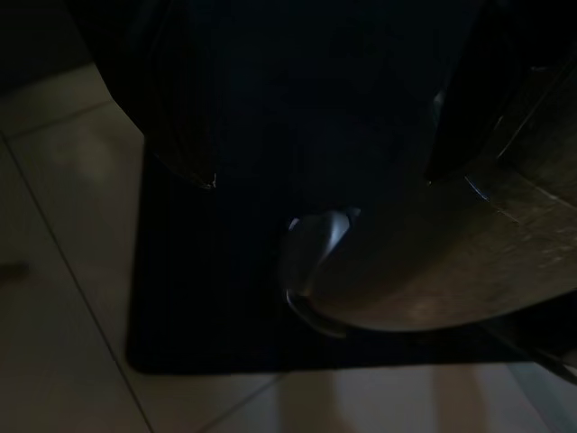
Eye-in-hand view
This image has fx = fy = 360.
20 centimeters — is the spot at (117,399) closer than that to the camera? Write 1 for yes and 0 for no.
0
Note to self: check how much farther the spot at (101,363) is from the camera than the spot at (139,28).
47.1 centimeters
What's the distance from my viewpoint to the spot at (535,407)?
64.4 centimeters
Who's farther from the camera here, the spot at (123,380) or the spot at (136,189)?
the spot at (136,189)
